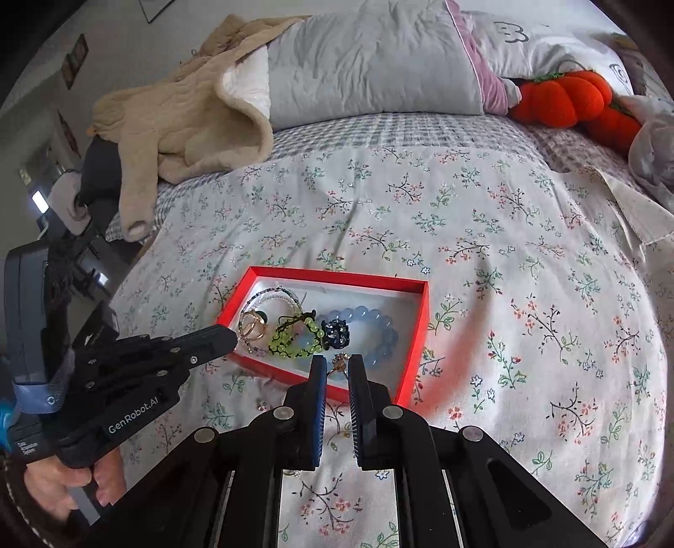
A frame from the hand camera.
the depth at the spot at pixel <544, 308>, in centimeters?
around 19.4 centimeters
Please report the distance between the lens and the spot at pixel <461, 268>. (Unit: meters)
around 0.248 meters
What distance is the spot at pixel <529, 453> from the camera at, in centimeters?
around 13.1 centimeters
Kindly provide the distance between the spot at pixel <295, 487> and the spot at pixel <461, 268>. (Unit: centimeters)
around 25.8 centimeters
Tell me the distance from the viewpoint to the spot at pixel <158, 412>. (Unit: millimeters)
around 94 millimeters
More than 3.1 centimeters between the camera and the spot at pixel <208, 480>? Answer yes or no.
yes
